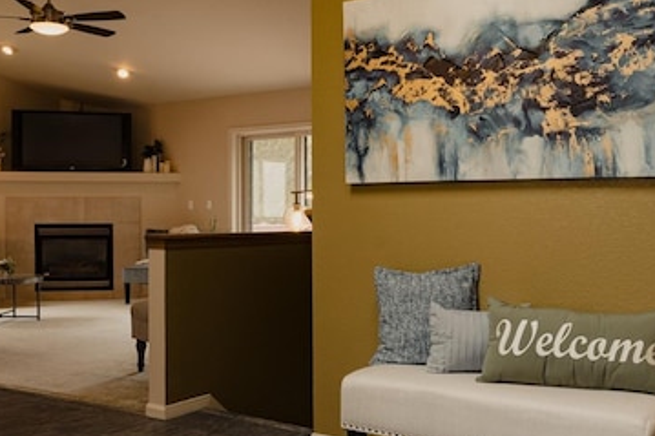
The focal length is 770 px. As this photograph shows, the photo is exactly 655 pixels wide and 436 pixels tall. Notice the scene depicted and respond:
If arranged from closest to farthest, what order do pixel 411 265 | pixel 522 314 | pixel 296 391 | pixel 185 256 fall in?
pixel 522 314
pixel 411 265
pixel 185 256
pixel 296 391

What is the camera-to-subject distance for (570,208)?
2.84 meters

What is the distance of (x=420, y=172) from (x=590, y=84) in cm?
76

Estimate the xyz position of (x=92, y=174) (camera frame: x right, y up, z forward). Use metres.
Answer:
(-2.98, 0.55, 9.91)

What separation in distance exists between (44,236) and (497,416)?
851 centimetres

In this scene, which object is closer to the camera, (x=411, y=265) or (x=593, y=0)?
(x=593, y=0)

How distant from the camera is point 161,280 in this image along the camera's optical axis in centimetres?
413

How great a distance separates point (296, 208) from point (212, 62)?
11.4ft

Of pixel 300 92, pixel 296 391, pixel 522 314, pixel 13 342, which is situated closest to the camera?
pixel 522 314

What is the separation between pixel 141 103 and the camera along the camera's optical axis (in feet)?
35.5

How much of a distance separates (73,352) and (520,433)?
448 cm

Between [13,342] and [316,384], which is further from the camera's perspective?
[13,342]

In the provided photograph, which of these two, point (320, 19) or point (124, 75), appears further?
point (124, 75)

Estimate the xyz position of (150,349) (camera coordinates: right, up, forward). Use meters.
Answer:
(-0.94, -0.70, 4.12)

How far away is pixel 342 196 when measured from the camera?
344 cm

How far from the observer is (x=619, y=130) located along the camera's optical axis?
106 inches

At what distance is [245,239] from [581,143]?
7.60 feet

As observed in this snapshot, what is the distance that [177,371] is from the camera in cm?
414

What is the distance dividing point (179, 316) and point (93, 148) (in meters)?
6.51

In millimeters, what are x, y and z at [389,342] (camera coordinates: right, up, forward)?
(252, -503, 3103)

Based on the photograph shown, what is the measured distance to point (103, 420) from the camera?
400cm

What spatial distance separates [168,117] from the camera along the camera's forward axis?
34.7ft

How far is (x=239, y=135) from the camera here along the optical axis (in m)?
9.85
